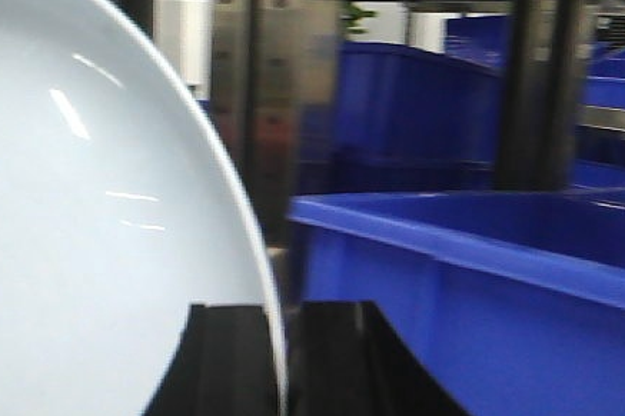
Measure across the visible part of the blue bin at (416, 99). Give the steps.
Actual size ≈ 15.0 cm
Edge pixels: (412, 158), (421, 51)
Size in pixels = √((421 − 412)² + (158 − 51)²) = 107 px
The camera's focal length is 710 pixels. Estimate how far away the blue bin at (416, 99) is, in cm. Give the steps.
Depth = focal length × actual size ÷ size in pixels = 710 × 15.0 ÷ 107 = 99.5 cm
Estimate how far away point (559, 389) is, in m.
0.354
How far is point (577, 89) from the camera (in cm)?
102.2
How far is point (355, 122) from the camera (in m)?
0.982
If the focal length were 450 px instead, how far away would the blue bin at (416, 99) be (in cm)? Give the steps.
Depth = focal length × actual size ÷ size in pixels = 450 × 15.0 ÷ 107 = 63.1 cm
